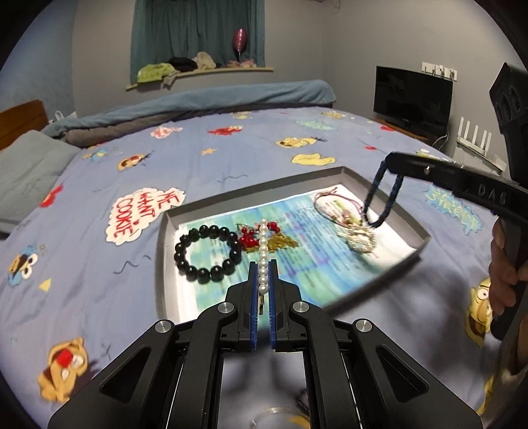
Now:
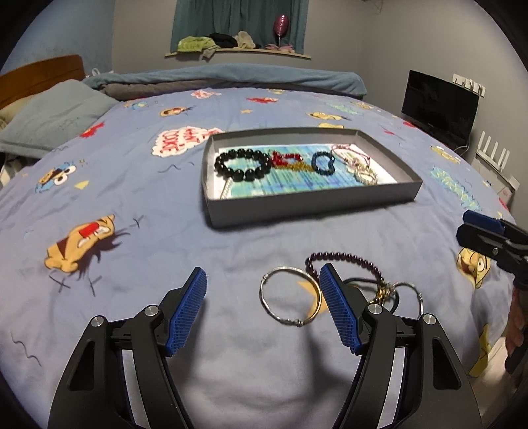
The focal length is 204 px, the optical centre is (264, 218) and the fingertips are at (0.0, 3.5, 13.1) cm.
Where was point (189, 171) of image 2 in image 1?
[145, 270]
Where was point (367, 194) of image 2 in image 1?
[369, 279]
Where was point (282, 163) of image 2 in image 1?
[254, 242]
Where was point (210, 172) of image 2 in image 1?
[168, 271]
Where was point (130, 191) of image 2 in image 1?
[92, 300]
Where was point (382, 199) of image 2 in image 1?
[385, 277]
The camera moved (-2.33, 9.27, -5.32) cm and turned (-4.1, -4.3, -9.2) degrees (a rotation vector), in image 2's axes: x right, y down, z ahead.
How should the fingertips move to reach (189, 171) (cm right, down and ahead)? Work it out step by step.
Same point in image 1: (145, 270)
Lens distortion: too large to triangulate
Depth ≈ 27.7 cm
Right of the camera ≈ -10.9 cm
Down from the camera ≈ -6.8 cm
Offset = (right, down, depth) − fingertips = (-10.9, -6.8, 27.7) − (0.0, 3.5, 13.1) = (-10.9, -10.3, 14.6) cm
If I closed now, would that point be between the fingertips? no
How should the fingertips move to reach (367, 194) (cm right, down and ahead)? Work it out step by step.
Same point in image 1: (369, 279)
Lens distortion: too large to triangulate
Depth ≈ 21.3 cm
Right of the camera ≈ 12.0 cm
Down from the camera ≈ -2.7 cm
Offset = (right, down, depth) − fingertips = (12.0, -2.7, 21.3) − (0.0, 3.5, 13.1) = (12.0, -6.2, 8.2) cm
If I closed now, would that point be between the fingertips? no
